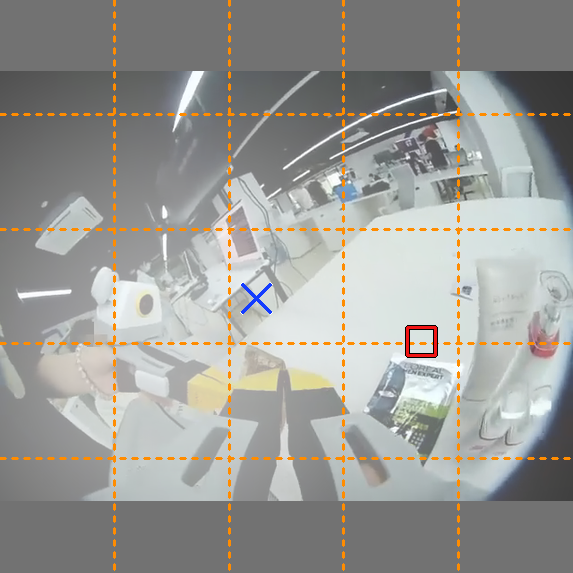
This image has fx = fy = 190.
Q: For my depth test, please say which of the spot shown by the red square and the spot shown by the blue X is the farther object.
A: the spot shown by the blue X
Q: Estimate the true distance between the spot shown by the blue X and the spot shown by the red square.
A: 203.6 cm
